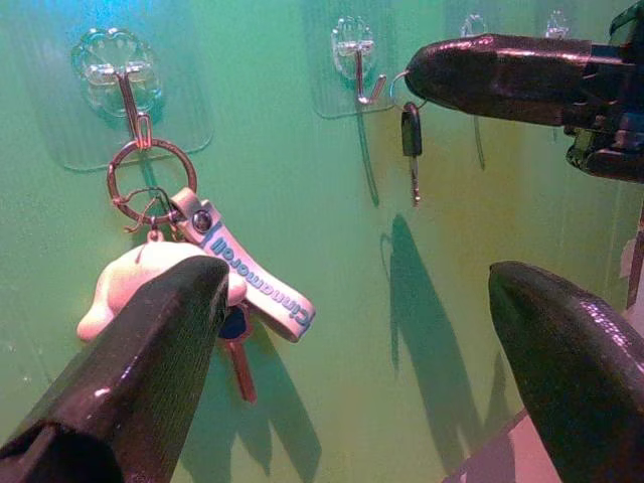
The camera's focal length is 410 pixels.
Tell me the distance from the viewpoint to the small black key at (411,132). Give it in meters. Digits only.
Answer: 0.186
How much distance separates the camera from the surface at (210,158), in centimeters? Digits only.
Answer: 14.3
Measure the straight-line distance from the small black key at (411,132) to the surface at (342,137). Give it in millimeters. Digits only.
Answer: 34
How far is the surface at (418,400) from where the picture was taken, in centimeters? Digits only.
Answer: 24.9
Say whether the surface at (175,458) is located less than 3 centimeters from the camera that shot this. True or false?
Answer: False.
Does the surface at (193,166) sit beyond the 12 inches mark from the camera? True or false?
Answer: False.
